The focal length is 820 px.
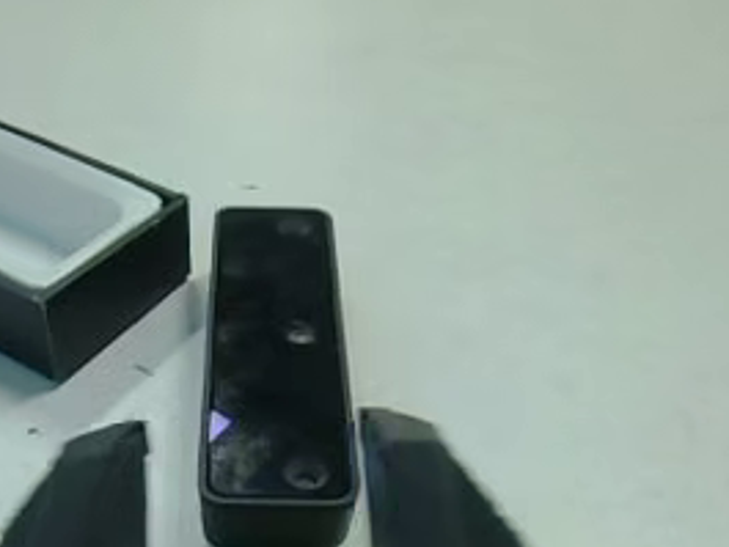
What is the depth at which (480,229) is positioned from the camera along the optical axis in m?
0.227

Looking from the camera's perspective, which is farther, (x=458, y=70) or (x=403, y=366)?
(x=458, y=70)

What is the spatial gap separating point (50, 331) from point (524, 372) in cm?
10.0

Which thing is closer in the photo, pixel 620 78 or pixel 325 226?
pixel 325 226

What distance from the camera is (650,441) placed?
17.0 cm

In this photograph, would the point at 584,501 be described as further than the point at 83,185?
No

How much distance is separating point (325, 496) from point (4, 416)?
71 mm

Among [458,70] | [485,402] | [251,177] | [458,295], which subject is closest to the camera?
[485,402]

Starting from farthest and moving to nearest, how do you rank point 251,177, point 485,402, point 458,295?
point 251,177 → point 458,295 → point 485,402

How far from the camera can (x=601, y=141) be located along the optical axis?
10.70 inches

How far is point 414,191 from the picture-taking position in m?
0.239

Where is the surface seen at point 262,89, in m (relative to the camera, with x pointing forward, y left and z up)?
(0.280, 0.033, 0.058)

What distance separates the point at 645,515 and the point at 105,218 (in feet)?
0.416

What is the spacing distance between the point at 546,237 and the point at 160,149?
109 millimetres

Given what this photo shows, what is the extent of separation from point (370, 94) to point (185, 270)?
0.115 m

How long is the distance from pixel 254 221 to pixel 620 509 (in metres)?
0.098

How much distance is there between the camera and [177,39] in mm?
305

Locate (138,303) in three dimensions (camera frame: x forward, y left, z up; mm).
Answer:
(179, 49, -6)

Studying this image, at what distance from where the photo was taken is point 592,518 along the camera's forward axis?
0.498ft

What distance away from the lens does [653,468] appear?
0.164 metres

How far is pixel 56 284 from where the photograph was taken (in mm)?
154

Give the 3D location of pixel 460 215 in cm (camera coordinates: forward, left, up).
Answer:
(23.1, -2.5, 1.4)

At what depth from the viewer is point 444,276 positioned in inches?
8.21
